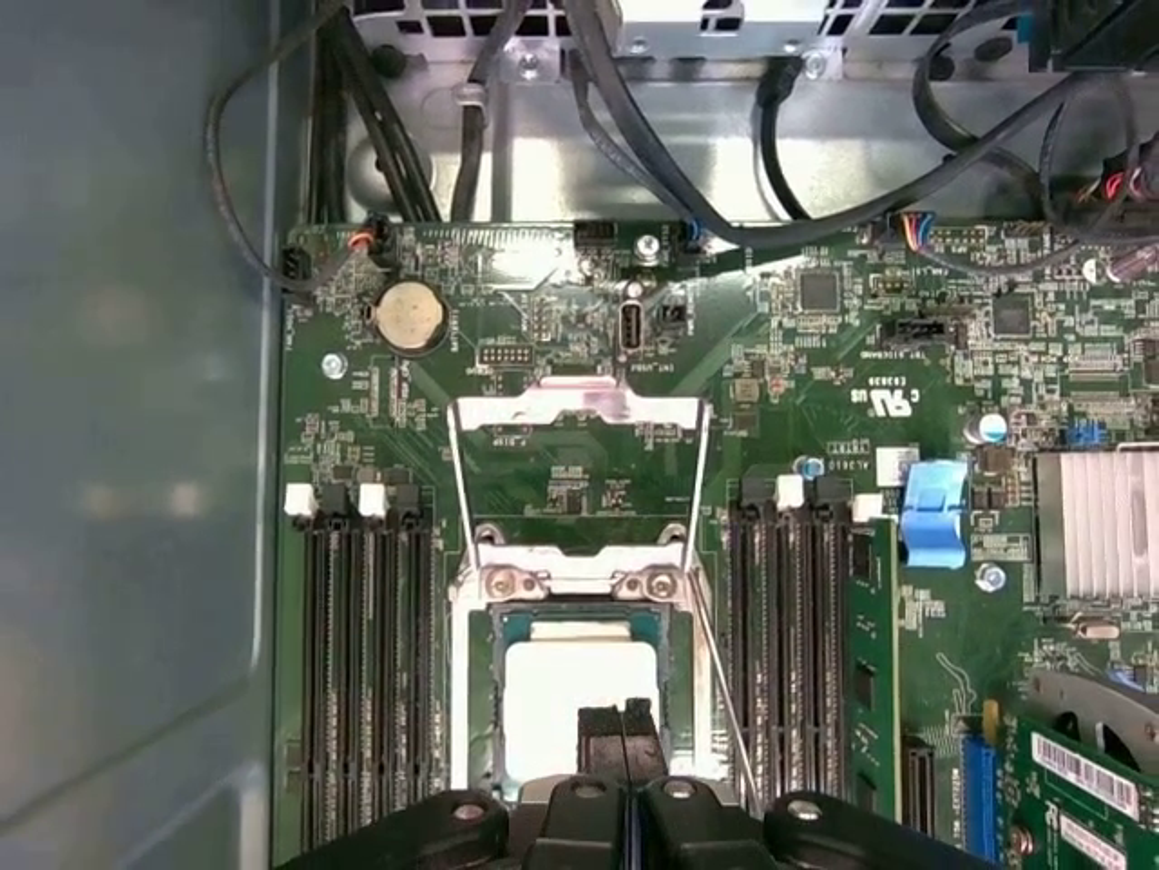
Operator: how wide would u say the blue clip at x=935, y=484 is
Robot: My estimate is 1.8 cm.
